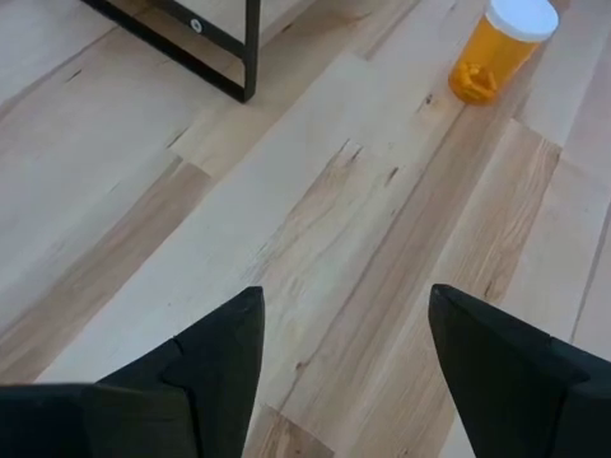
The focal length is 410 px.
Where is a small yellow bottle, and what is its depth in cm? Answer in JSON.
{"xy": [518, 20], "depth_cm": 25.0}
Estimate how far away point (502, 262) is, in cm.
25.0
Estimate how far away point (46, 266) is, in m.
0.20
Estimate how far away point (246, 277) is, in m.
0.22
